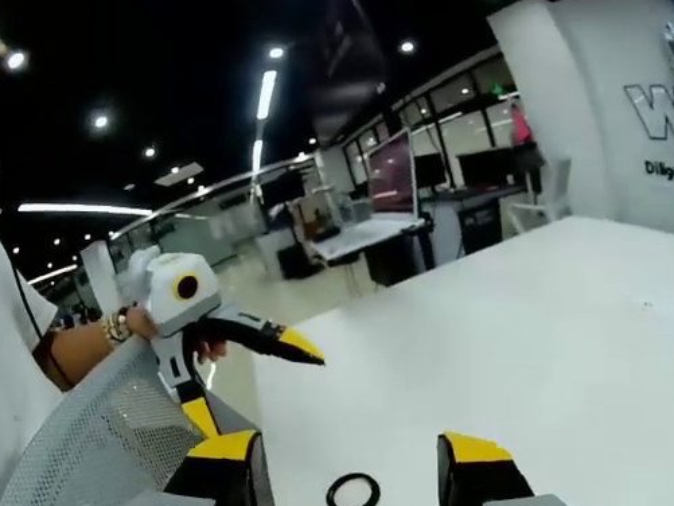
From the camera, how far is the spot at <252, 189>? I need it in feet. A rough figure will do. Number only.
15

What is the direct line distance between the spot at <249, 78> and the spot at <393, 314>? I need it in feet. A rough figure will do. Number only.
10

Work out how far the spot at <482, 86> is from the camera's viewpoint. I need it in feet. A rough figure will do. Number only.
9

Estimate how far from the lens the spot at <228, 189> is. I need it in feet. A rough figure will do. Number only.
15

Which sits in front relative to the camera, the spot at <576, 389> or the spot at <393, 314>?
spot at <576, 389>

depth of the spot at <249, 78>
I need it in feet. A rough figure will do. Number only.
9

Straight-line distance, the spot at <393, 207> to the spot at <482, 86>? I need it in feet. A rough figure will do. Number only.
10

